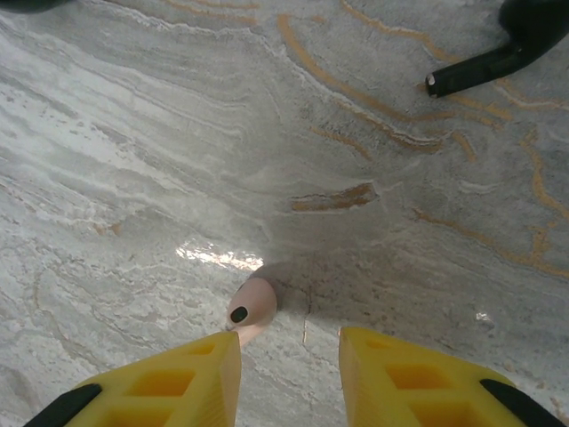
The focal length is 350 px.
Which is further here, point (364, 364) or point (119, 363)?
point (119, 363)

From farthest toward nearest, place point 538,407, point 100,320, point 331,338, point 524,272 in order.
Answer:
point 100,320, point 331,338, point 524,272, point 538,407

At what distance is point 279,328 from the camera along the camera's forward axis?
0.372 ft

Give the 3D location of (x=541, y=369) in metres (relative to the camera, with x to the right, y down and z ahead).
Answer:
(0.070, 0.043, 0.094)

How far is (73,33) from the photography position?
10.7 centimetres

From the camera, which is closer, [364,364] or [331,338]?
[364,364]

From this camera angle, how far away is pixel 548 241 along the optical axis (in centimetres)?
8.5

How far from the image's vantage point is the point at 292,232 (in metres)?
0.104

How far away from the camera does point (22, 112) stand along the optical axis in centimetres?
12.0

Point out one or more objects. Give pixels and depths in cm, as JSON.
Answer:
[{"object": "pink earbud", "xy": [252, 305], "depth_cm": 9.8}]

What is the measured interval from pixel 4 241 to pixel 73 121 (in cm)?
6.4

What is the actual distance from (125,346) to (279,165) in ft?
0.317

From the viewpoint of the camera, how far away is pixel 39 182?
126mm

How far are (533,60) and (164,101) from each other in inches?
3.74

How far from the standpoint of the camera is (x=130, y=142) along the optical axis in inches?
4.38

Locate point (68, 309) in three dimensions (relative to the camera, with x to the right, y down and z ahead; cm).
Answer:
(-8.8, 3.9, 13.9)

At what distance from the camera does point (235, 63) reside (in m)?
0.096

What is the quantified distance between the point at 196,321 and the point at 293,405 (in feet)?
0.147
